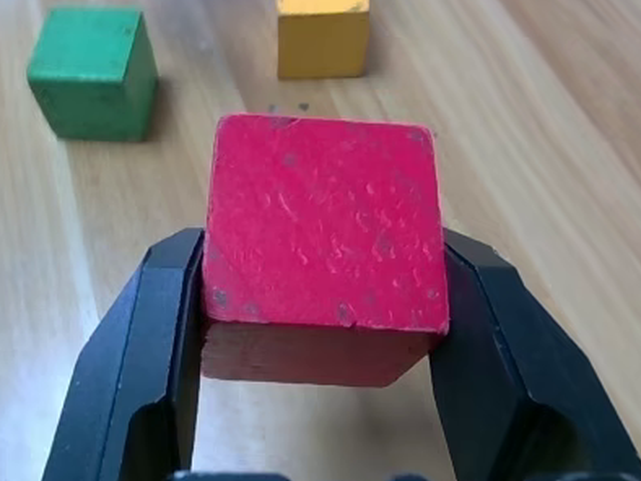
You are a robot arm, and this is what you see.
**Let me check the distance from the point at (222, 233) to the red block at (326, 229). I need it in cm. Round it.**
2 cm.

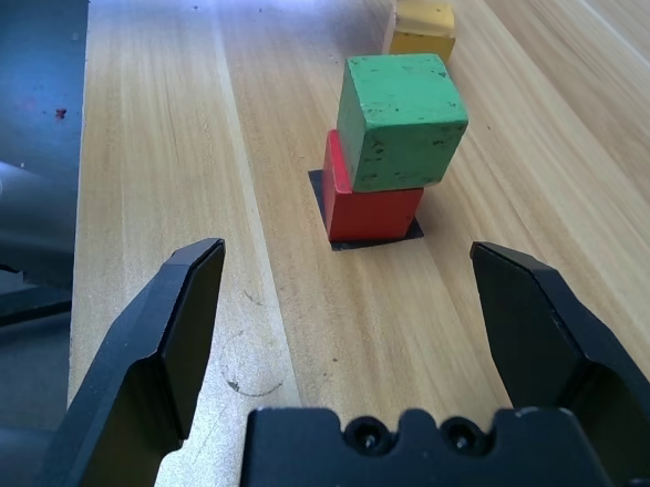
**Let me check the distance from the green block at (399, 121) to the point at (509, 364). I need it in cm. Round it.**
9 cm.

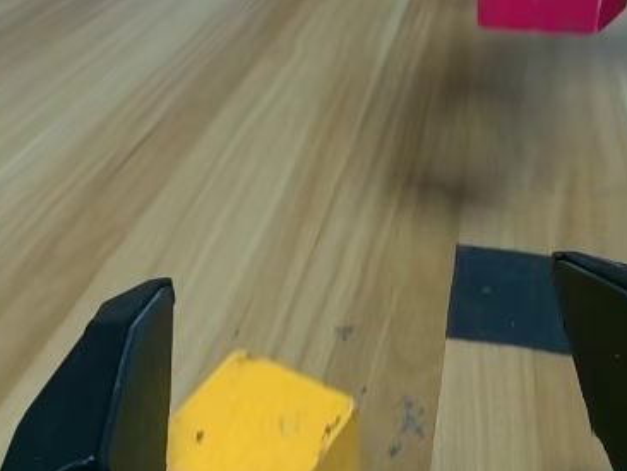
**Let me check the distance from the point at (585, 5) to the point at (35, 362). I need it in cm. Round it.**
21 cm.

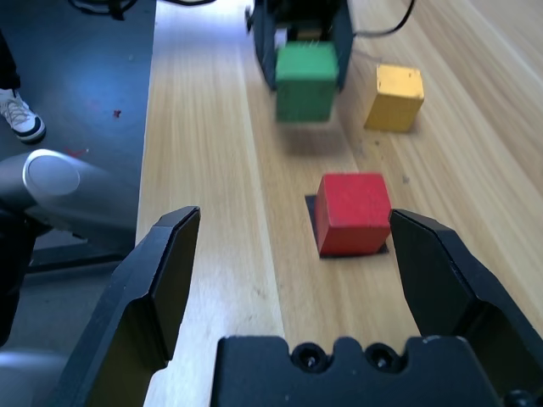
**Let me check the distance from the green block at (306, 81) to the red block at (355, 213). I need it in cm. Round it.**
9 cm.

